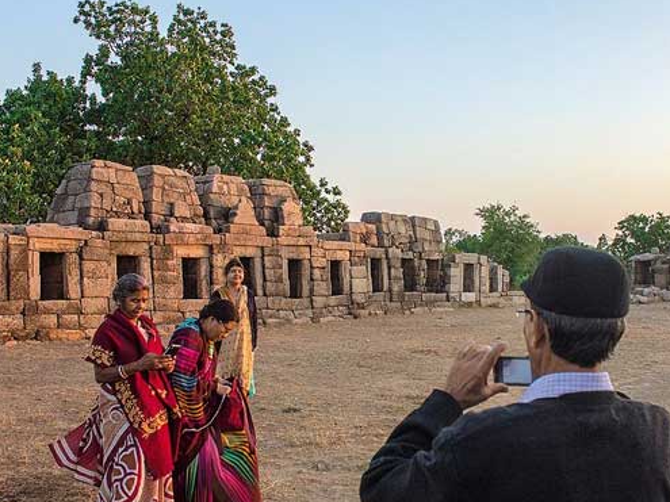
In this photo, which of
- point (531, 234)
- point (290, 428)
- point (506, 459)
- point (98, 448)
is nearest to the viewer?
point (506, 459)

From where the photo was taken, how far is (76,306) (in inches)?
654

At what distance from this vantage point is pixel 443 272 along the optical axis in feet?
86.5

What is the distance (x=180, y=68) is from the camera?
27.1 meters

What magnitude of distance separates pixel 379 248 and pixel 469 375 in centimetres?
2217

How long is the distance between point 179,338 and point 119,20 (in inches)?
1003

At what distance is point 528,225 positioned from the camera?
2132 inches

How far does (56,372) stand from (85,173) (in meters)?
6.57

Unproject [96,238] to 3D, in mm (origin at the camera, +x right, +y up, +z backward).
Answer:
(-4853, 245, -17073)

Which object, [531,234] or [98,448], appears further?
[531,234]

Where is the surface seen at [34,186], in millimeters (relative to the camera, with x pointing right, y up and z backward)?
(-9249, 2005, -25986)

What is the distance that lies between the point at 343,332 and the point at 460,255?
352 inches

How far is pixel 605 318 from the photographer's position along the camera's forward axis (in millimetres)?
1808

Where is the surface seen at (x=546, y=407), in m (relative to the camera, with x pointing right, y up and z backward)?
(0.46, -0.35, -1.74)

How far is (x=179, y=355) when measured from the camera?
16.3 ft

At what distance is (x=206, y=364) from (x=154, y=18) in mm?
25526

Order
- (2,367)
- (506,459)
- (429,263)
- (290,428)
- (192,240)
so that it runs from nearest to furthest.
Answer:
(506,459)
(290,428)
(2,367)
(192,240)
(429,263)

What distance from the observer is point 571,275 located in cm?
181

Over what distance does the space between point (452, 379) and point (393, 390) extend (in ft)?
29.2

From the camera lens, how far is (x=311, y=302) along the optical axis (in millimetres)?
21502

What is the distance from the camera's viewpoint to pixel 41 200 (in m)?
25.8

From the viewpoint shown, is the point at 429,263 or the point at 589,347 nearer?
the point at 589,347

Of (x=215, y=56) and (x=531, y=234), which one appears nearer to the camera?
(x=215, y=56)
